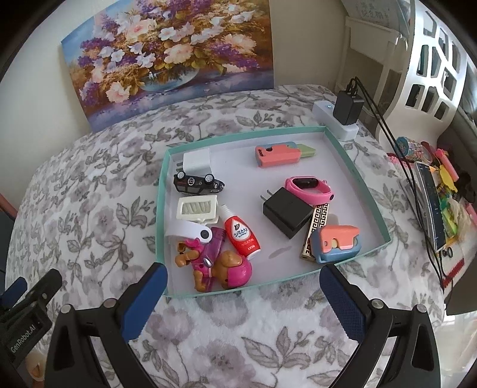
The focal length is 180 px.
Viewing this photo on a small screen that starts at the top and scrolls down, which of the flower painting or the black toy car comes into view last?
the black toy car
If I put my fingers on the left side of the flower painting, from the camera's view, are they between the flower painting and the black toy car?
no
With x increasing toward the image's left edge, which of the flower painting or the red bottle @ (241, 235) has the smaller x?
the red bottle
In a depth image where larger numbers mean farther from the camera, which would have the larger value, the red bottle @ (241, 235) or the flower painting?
the flower painting
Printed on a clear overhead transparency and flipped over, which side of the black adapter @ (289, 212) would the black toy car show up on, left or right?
right
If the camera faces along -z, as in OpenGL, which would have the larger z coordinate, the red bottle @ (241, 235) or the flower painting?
the red bottle
